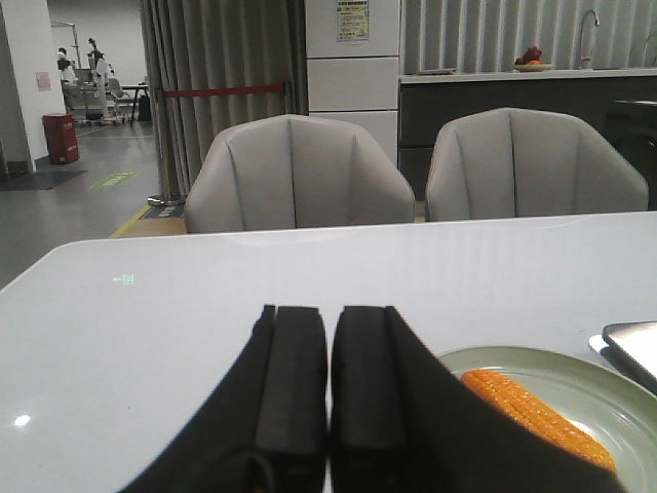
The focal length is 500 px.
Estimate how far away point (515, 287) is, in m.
0.631
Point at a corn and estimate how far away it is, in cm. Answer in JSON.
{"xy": [505, 394], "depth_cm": 35.9}
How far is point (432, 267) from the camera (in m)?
0.700
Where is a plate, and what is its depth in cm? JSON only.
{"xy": [603, 403], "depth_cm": 39.8}
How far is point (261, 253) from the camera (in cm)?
77.0
